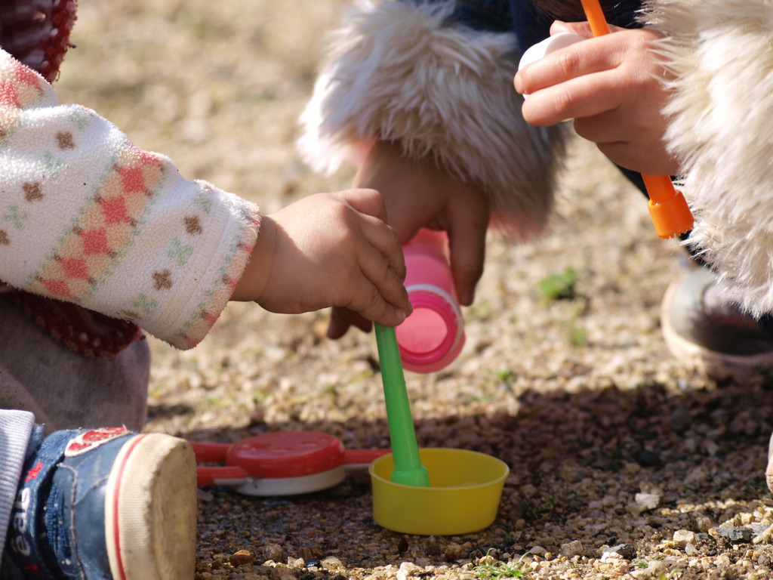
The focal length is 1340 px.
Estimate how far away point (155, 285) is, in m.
0.643
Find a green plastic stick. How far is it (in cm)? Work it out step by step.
Position in the image: (399, 414)
Opposite edges: (381, 325), (412, 485)
Span in pixels = sqrt((412 - 381)^2 + (485 - 325)^2) = 163 px
Actual span ≈ 8.6 cm
Distance from the camera = focal length * actual span / span in pixels = 1340 * 8.6 / 163 = 70.7 cm
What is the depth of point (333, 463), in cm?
75.4
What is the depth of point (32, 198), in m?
0.628
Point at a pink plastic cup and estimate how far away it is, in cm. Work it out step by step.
Position in the image: (429, 305)
Opposite edges: (429, 229), (430, 372)
Span in pixels = sqrt((430 - 429)^2 + (372 - 229)^2) = 143 px
Actual span ≈ 8.5 cm
Distance from the camera = focal length * actual span / span in pixels = 1340 * 8.5 / 143 = 79.7 cm
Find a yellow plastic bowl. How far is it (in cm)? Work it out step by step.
Position in the image: (445, 495)
Opposite edges: (374, 503), (503, 484)
Span in pixels = sqrt((503 - 374)^2 + (503 - 484)^2) = 130 px
Actual span ≈ 6.7 cm
Distance from the camera = focal length * actual span / span in pixels = 1340 * 6.7 / 130 = 69.1 cm
